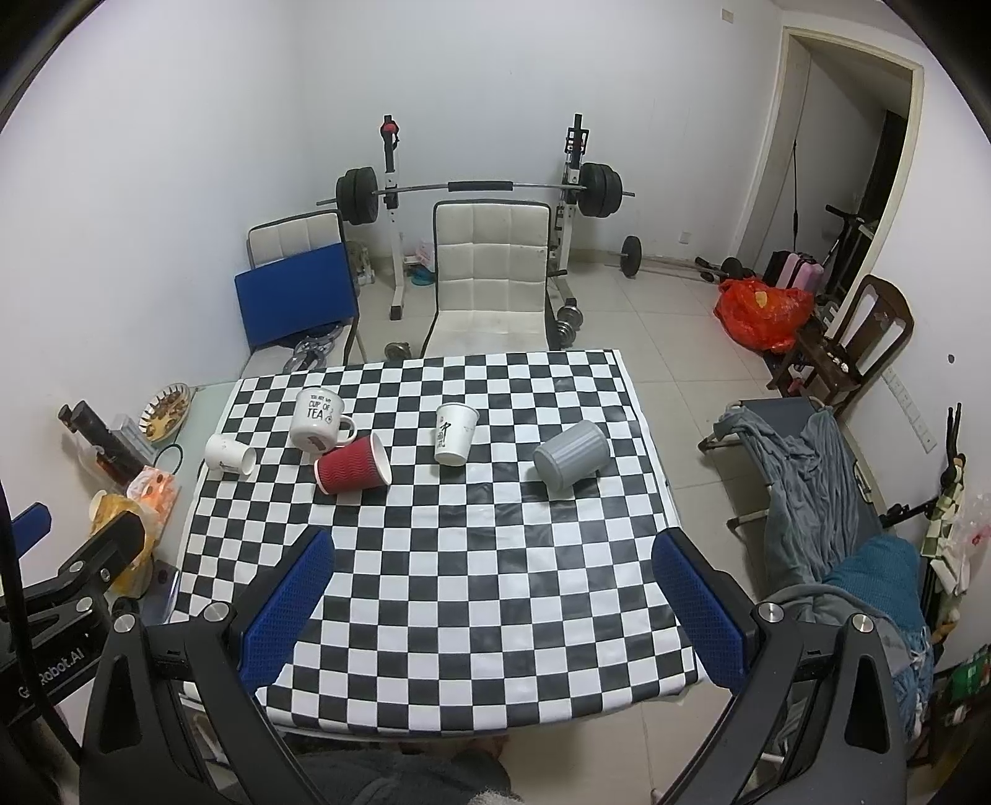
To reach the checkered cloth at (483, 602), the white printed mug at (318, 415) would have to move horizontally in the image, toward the right.
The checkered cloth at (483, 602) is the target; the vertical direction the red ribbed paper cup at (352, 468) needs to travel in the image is down.
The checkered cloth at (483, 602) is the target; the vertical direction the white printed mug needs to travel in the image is down.
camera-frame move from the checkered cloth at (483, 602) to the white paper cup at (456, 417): 0.047 m to the left, 0.268 m up and 0.122 m forward
